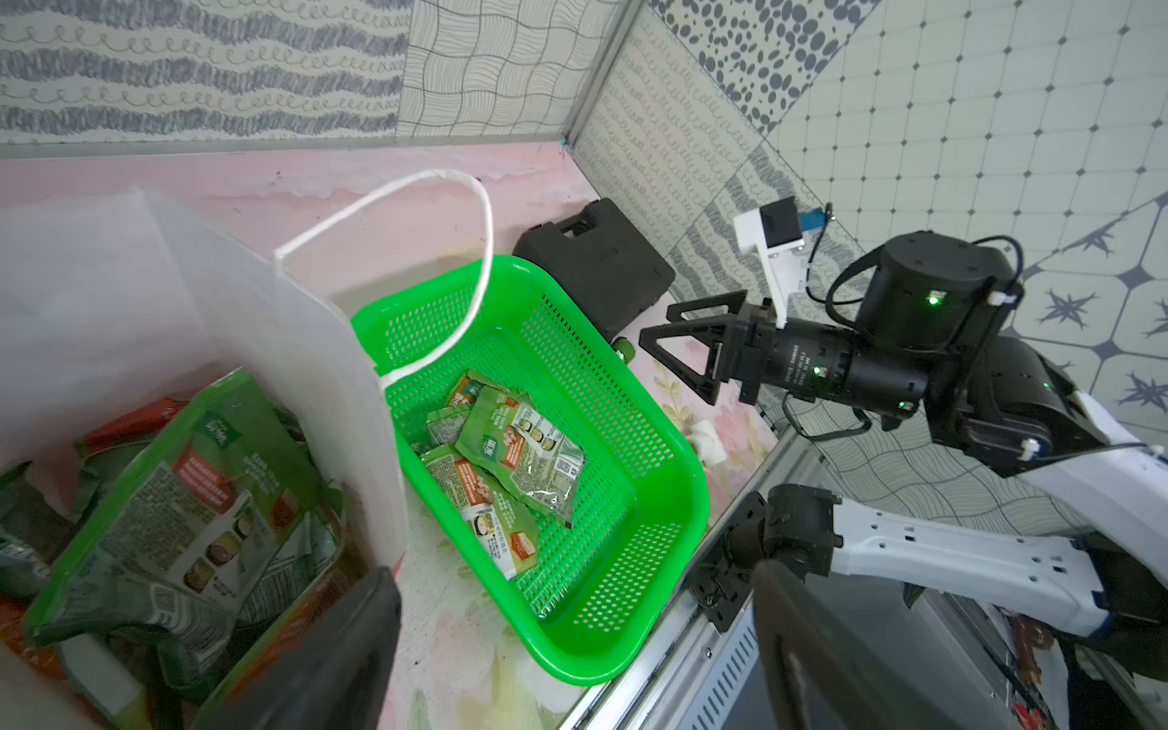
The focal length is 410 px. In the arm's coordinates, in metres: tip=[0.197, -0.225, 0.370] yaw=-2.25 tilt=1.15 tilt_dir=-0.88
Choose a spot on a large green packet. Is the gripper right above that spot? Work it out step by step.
Large green packet: pixel (172, 551)
Where the gripper would land: (407, 654)
Error right in the image ~ -0.154 m
Error up in the image ~ 0.040 m
Image right, in the arm's axes = (cos(yaw), sin(yaw)) = (cos(-2.25), sin(-2.25)) = (-0.628, -0.778)
Image up, in the arm's axes = (-sin(yaw), cos(yaw)) = (0.778, -0.628)
Move = error right * image right + error up * image up = -0.154 * (-0.628, -0.778) + 0.040 * (0.778, -0.628) = (0.128, 0.095) m
Target = tip + move = (0.197, -0.225) + (0.128, 0.095) = (0.325, -0.130) m
Length of the move = sqrt(0.128**2 + 0.095**2) = 0.159 m
Lined up (within 0.02 m)? 0.159 >= 0.02, so no
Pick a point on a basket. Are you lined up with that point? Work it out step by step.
Basket: pixel (581, 606)
Where the gripper would land: (407, 654)
Error right in the image ~ 0.161 m
Error up in the image ~ 0.041 m
Image right, in the arm's axes = (cos(yaw), sin(yaw)) = (cos(-2.25), sin(-2.25)) = (-0.628, -0.778)
Image up, in the arm's axes = (-sin(yaw), cos(yaw)) = (0.778, -0.628)
Move = error right * image right + error up * image up = 0.161 * (-0.628, -0.778) + 0.041 * (0.778, -0.628) = (-0.069, -0.151) m
Target = tip + move = (0.197, -0.225) + (-0.069, -0.151) = (0.128, -0.376) m
Length of the move = sqrt((-0.069)**2 + (-0.151)**2) = 0.166 m
Lined up (within 0.02 m)? 0.166 >= 0.02, so no
